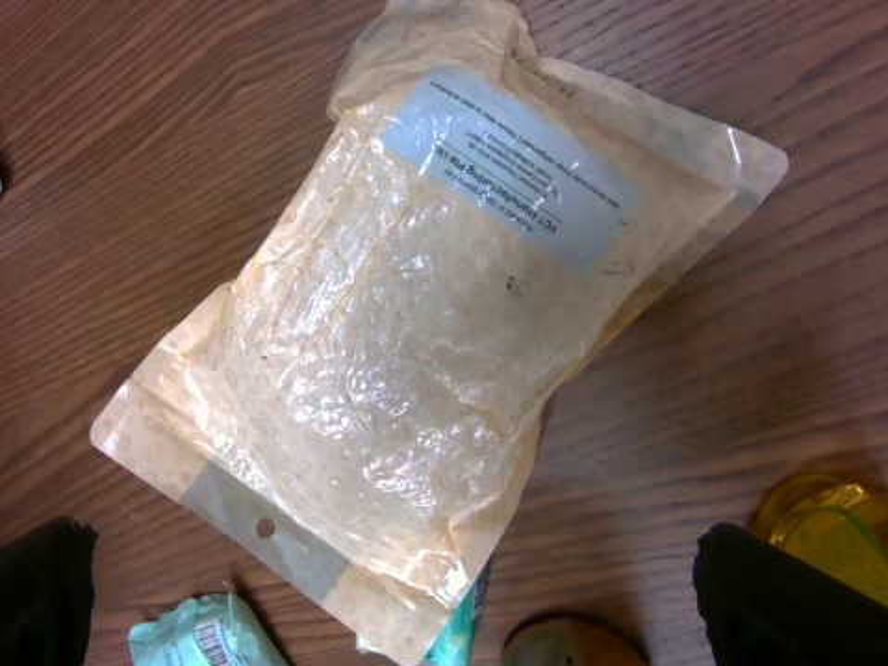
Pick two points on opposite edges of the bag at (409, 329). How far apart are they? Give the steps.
Real span ≈ 21.3 cm
Edges: (251, 549), (594, 74)
Apparent span = √((594 - 251)² + (549 - 74)²) = 586 px
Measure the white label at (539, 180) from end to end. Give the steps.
Real span ≈ 7.7 cm
Edges: (408, 99), (619, 230)
Apparent span = √((619 - 408)² + (230 - 99)²) = 248 px
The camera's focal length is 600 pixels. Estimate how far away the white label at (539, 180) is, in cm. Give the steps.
Depth = focal length · real span / apparent span = 600 · 7.7 / 248 = 18.6 cm
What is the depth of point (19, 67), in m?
0.27
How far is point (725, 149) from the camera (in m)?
0.19
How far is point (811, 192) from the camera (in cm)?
19.7
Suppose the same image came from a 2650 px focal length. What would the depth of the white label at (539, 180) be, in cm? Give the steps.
Depth = focal length · real span / apparent span = 2650 · 7.7 / 248 = 82.3 cm
